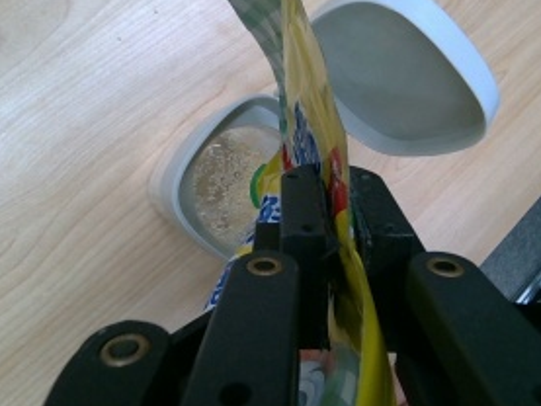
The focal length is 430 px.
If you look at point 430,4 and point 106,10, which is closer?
point 430,4

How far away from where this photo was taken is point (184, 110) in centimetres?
27.6

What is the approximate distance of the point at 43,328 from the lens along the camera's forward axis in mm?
253

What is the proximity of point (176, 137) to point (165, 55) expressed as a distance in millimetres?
52

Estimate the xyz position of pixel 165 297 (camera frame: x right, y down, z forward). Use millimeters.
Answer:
(-68, 61, 278)

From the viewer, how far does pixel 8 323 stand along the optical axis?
247 millimetres

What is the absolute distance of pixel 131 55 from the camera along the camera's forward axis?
263 millimetres

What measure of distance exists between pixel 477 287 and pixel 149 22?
259 mm

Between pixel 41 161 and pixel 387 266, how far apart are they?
0.23 m

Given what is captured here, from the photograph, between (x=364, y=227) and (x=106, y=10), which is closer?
(x=364, y=227)

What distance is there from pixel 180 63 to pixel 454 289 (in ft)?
0.81

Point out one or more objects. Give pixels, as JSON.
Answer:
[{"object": "yellow bag", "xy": [313, 147]}, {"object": "open white container", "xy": [194, 180]}]

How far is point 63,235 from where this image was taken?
0.835 ft

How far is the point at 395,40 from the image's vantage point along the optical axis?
0.14 m

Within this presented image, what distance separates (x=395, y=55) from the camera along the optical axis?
5.77 inches

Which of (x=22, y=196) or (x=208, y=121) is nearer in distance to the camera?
(x=208, y=121)

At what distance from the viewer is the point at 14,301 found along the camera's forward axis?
0.25 meters

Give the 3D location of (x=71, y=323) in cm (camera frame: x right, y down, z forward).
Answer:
(-11.9, 7.2, 25.9)
